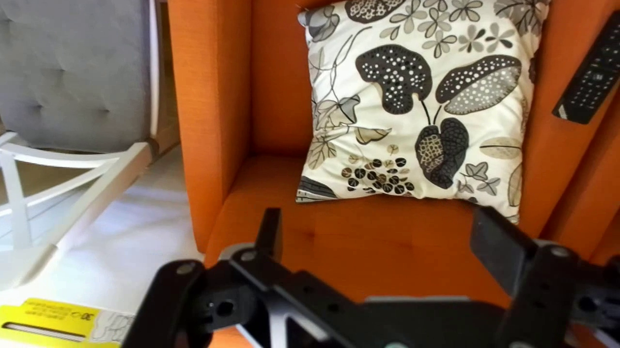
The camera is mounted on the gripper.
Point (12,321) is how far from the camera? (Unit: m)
0.649 m
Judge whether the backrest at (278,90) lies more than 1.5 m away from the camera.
No
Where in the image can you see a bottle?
I can't answer that: there isn't a bottle in the photo.
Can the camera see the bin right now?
No
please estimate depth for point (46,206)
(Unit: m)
0.731 m
